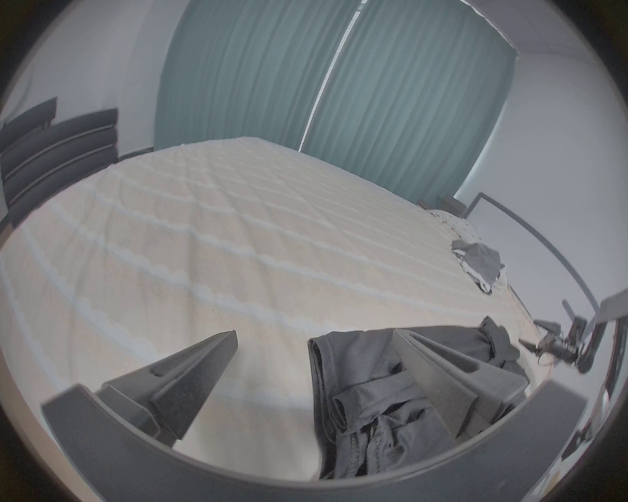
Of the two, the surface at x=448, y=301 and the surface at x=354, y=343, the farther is the surface at x=448, y=301.
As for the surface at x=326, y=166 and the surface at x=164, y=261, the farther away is the surface at x=326, y=166.
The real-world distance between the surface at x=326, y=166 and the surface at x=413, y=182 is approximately 44.2 inches.
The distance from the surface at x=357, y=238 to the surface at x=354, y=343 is 9.7 inches.
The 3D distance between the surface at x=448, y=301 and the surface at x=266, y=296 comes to 15.8 inches.
